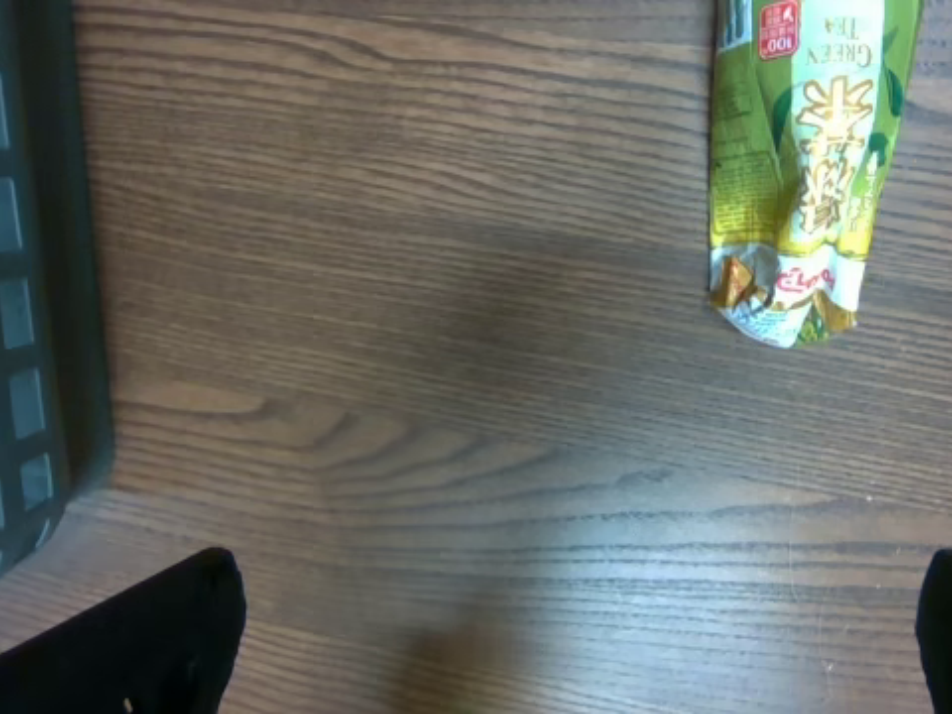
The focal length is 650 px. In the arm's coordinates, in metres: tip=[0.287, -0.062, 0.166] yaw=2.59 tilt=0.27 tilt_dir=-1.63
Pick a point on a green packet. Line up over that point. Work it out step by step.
Green packet: at (816, 56)
Where the gripper would land: (624, 349)
Gap right in the picture ≈ 0.056 m
Gap up in the picture ≈ 0.100 m
Picture right, in the arm's axes = (cos(yaw), sin(yaw)) = (cos(2.59), sin(2.59)) = (-0.852, 0.524)
Picture up, in the arm's axes = (-sin(yaw), cos(yaw)) = (-0.524, -0.852)
Move = gap right × picture right + gap up × picture up = 0.056 × (-0.852, 0.524) + 0.100 × (-0.524, -0.852) = (-0.100, -0.056) m
New position = tip + move = (0.287, -0.062) + (-0.100, -0.056) = (0.187, -0.118) m
Distance to move = √((-0.100)² + (-0.056)²) = 0.115 m
Lined up already (within 0.02 m)? 0.115 ≥ 0.02, so no
